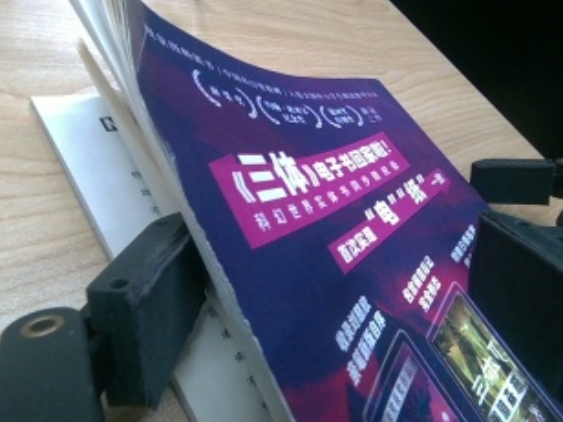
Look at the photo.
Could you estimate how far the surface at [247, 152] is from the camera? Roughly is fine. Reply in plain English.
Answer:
It's roughly 14 centimetres from the lens.
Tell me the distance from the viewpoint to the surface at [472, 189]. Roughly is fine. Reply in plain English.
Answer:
21 centimetres or so.
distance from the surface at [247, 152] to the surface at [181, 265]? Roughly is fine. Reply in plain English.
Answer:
I get 7 centimetres.
